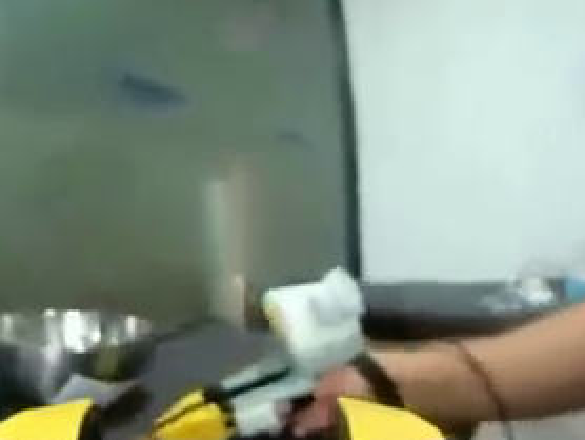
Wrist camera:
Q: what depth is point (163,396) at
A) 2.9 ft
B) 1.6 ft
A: B)
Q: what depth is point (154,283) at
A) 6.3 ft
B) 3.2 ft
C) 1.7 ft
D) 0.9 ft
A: B)
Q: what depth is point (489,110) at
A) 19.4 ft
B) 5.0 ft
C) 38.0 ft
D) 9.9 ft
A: B)
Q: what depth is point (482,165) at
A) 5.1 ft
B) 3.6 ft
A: A)
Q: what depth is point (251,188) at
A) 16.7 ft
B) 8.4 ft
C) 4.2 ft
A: C)
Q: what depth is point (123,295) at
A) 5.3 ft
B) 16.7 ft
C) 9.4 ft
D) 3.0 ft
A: D)
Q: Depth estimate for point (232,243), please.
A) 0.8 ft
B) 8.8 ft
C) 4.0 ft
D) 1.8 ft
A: C)
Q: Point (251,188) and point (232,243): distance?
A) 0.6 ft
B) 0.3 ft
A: A)
